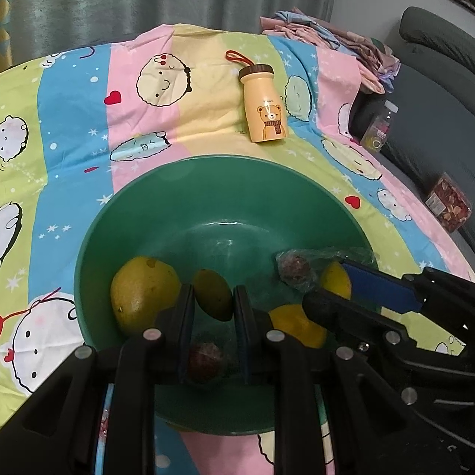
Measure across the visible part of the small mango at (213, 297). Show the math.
Physical size ≈ 2.8 cm
Opposite edges: (207, 269), (218, 320)
Size in the image = √((218 − 207)² + (320 − 269)²) = 52 px
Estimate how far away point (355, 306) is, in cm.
8.5
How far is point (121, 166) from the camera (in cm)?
31.1
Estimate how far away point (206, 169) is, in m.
0.201
